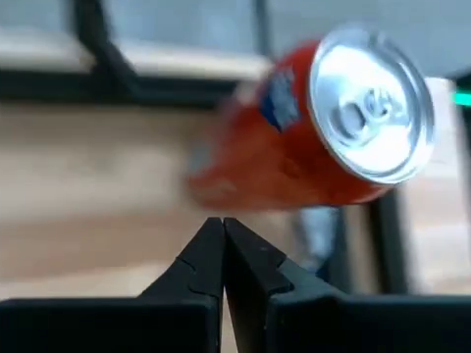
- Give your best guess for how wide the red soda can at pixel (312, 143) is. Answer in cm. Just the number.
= 5.6
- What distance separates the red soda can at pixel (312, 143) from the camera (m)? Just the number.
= 0.104
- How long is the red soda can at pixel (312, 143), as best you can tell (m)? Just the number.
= 0.131
